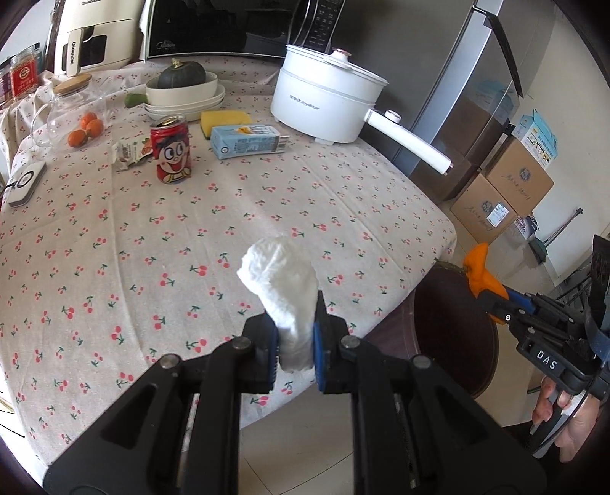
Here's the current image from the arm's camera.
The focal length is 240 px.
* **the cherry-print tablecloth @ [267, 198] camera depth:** 11.7 inches
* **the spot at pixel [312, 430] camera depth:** 14.9 inches
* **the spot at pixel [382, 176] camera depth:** 17.4 inches
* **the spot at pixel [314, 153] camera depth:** 16.3 inches
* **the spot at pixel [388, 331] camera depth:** 12.7 inches
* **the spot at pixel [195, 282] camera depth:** 8.2 inches
